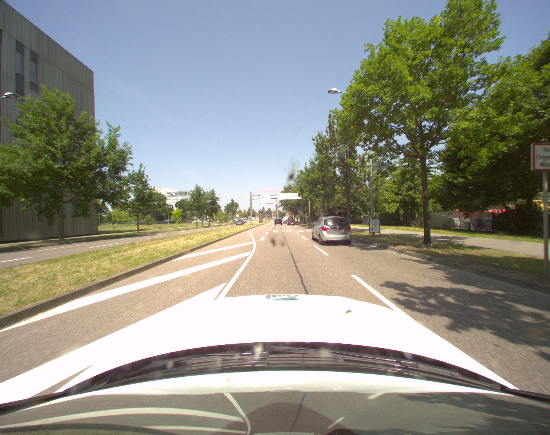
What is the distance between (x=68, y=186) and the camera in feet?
70.8

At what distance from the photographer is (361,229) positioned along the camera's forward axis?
22.7 metres

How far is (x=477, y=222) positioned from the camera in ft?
67.0

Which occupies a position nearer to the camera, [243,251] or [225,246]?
[243,251]

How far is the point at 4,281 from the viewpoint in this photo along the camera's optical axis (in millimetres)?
4921

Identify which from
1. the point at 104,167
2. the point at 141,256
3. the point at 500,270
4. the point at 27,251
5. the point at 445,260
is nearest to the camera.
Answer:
the point at 500,270

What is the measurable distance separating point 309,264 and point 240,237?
35.3 feet

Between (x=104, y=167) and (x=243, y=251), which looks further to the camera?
(x=104, y=167)

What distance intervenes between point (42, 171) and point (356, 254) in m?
23.4

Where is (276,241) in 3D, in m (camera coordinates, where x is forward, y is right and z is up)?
(13.86, -0.17, -1.65)

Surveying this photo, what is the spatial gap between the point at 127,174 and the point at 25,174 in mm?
13721

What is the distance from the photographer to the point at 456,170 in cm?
1733

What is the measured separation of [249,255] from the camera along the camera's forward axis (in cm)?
860

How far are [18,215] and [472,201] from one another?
41714mm

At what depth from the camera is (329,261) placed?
7.12 metres

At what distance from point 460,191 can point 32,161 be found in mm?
32817

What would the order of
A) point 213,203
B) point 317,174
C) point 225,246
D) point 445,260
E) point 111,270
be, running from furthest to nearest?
point 213,203
point 317,174
point 225,246
point 445,260
point 111,270

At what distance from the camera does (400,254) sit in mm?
8228

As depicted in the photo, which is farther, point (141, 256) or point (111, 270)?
point (141, 256)

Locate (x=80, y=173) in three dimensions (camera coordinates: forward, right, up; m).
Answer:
(21.59, -20.77, 4.38)

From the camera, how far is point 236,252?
368 inches

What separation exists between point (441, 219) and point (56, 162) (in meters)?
39.6

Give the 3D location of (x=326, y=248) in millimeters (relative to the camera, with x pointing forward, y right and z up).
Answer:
(10231, 2386, -1576)
